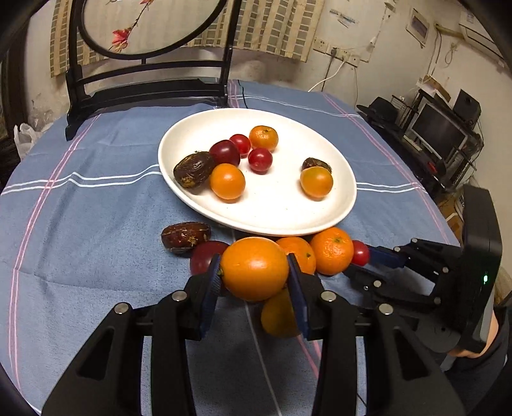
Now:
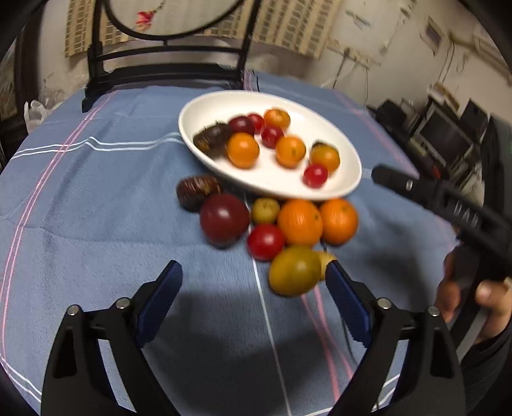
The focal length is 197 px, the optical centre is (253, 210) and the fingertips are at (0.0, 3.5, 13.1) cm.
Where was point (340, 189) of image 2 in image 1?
[333, 217]
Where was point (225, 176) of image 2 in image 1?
[210, 217]
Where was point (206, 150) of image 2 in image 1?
[189, 185]
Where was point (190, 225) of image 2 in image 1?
[179, 270]
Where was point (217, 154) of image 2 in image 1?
[201, 188]
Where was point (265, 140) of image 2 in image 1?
[252, 163]
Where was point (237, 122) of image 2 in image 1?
[220, 149]
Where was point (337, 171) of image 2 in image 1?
[330, 193]
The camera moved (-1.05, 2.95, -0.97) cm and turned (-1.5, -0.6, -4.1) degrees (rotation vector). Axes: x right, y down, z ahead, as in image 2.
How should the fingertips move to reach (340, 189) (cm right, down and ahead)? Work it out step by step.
In image 1: (333, 217)
Lens distortion: small
Corrected for the turn = (333, 217) rotated by (1.5, 0.6, 4.1) degrees = (335, 218)
Shift in y = 218 − 189 = 29 px
Pixels from centre = 218 − 210 = 8 px
Depth = (focal length × move down − pixels from centre × move ahead) ÷ shift = (197 × 2.95 − 8 × (-0.97)) ÷ 29 = (581.15 − (-7.76)) ÷ 29 = 588.91 ÷ 29 = 20.3 cm
Right of the camera ≈ 9.7 cm
Down from the camera ≈ -2.3 cm
From the fingertips = (right, down, depth) − fingertips = (9.7, -2.3, 20.3) − (0.0, 3.5, 13.1) = (9.7, -5.8, 7.2) cm
Would closing now pinch that exact spot? no
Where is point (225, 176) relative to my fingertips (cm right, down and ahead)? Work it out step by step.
In image 1: (210, 217)
Lens distortion: small
Corrected for the turn = (210, 217) rotated by (1.5, 0.6, 4.1) degrees = (212, 209)
Shift in y = 209 − 176 = 33 px
Pixels from centre = 209 − 210 = -1 px
Depth = (focal length × move down − pixels from centre × move ahead) ÷ shift = (197 × 2.95 − (-1) × (-0.97)) ÷ 33 = (581.15 − 0.97) ÷ 33 = 580.18 ÷ 33 = 17.6 cm
Right of the camera = (x − centre x) × depth ÷ focal length = (225 − 253) × 17.6 ÷ 197 = -2.5 cm
Down from the camera = (y − centre y) × depth ÷ focal length = (176 − 210) × 17.6 ÷ 197 = -3.0 cm
From the fingertips = (right, down, depth) − fingertips = (-2.5, -3.0, 17.6) − (0.0, 3.5, 13.1) = (-2.5, -6.5, 4.5) cm
Would closing now pinch that exact spot? no
